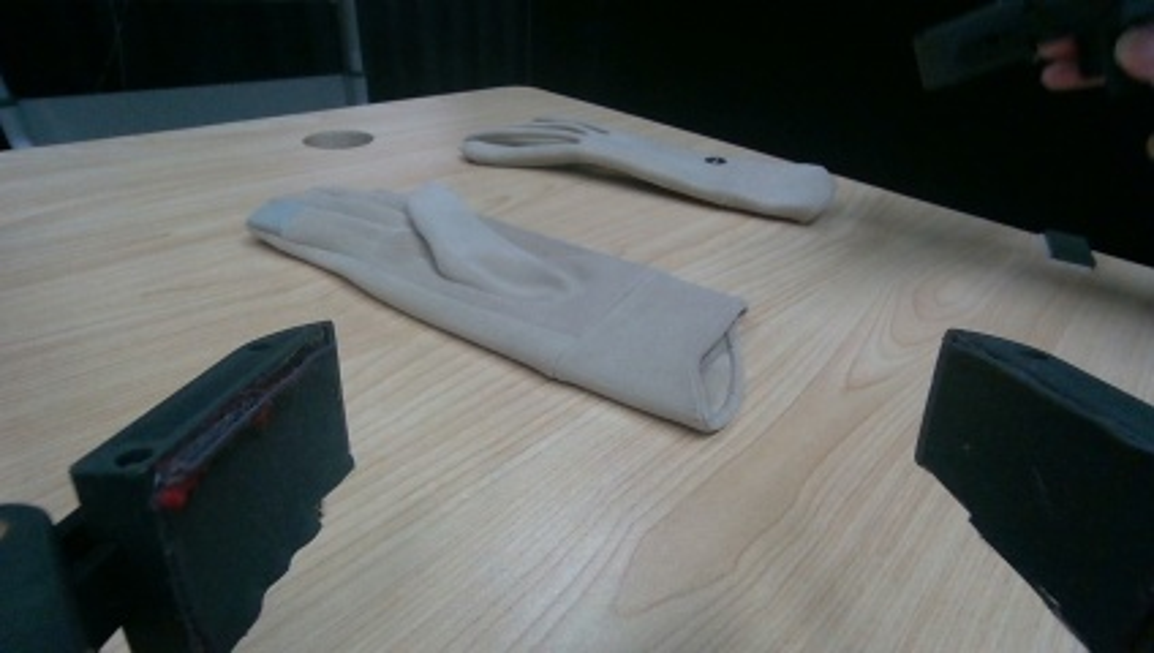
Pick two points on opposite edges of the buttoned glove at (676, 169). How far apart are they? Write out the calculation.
Physical size: about 24.3 cm
Opposite edges: (480, 133), (833, 198)
Size in the image = sqrt((833 - 480)^2 + (198 - 133)^2) = 359 px
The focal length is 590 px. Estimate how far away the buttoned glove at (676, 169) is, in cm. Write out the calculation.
Distance from the camera = focal length * physical size / size in the image = 590 * 24.3 / 359 = 39.9 cm
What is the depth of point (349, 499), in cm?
16.3
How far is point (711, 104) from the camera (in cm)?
63.5
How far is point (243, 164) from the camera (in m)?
0.384
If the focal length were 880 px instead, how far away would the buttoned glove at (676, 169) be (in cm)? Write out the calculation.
Distance from the camera = focal length * physical size / size in the image = 880 * 24.3 / 359 = 59.6 cm
